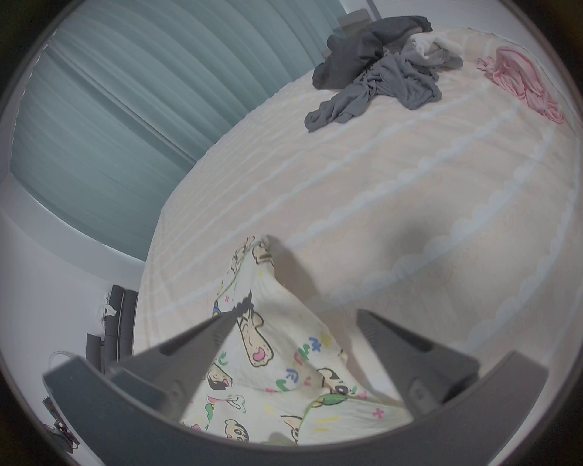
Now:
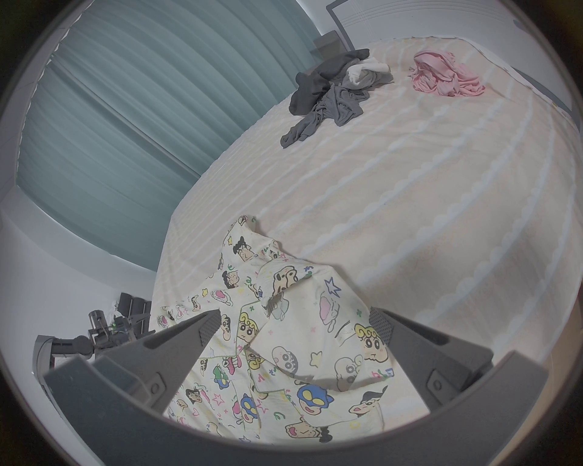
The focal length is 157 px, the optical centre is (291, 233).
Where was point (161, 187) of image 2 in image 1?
[154, 174]
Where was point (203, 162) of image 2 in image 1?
[201, 147]
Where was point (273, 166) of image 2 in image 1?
[292, 160]
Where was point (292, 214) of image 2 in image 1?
[343, 283]
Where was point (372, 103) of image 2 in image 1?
[448, 88]
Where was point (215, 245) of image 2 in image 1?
[197, 282]
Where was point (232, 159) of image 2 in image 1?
[232, 144]
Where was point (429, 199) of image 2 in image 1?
out of view
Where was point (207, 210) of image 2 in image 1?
[194, 214]
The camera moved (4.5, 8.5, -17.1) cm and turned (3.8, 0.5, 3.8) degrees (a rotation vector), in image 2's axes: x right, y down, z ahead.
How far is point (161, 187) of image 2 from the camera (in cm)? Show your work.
Same point in image 1: (154, 174)
Lens distortion: too large to triangulate
Depth by eye ~ 120.6 cm
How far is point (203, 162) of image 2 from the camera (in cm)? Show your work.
Same point in image 1: (201, 147)
Lens distortion: too large to triangulate
Depth by eye ~ 122.2 cm
